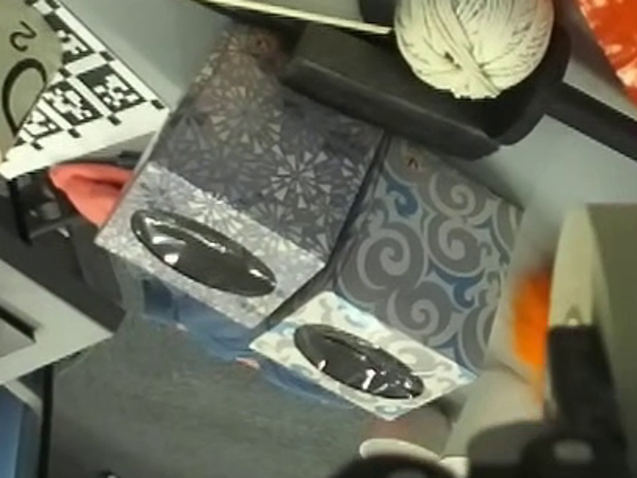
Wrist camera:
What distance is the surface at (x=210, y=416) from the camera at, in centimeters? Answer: Roughly 326.9 cm
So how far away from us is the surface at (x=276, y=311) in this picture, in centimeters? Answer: Roughly 72.9 cm
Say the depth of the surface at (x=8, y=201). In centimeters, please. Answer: Roughly 138.4 cm
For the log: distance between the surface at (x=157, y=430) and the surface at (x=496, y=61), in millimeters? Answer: Roughly 3040 mm
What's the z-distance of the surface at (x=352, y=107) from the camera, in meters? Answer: Roughly 0.684 m
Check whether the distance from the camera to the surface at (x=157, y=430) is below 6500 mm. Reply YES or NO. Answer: YES
